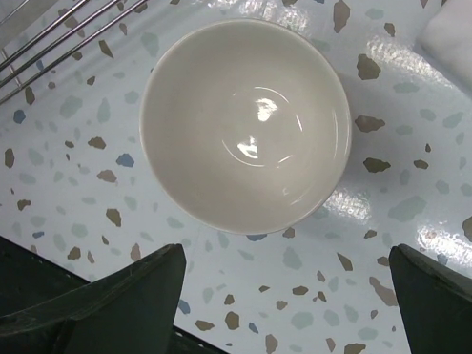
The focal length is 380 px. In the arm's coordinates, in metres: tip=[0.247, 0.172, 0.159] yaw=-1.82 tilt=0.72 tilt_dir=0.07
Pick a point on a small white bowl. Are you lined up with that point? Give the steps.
Small white bowl: pixel (246, 118)
Where the gripper would land if lowered straight down: (338, 192)
Error right in the picture ≈ -0.060 m
Error up in the picture ≈ 0.055 m
Picture right, in the arm's axes = (cos(yaw), sin(yaw)) = (cos(-1.82), sin(-1.82)) = (-0.247, -0.969)
Picture up, in the arm's axes = (-sin(yaw), cos(yaw)) = (0.969, -0.247)
Move = error right * picture right + error up * picture up = -0.060 * (-0.247, -0.969) + 0.055 * (0.969, -0.247) = (0.068, 0.045) m
Target = tip + move = (0.247, 0.172) + (0.068, 0.045) = (0.315, 0.217) m
Length of the move = sqrt(0.068^2 + 0.045^2) = 0.082 m
Lined up (within 0.02 m)? 0.082 >= 0.02, so no
